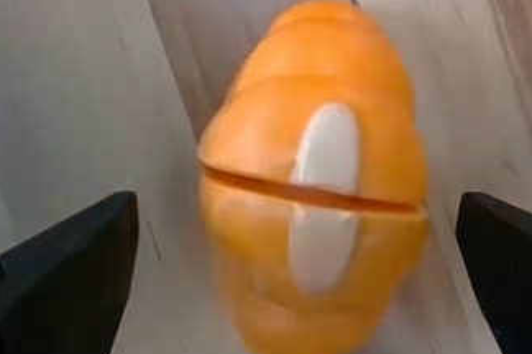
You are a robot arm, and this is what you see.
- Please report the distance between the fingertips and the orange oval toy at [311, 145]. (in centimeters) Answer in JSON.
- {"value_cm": 3}
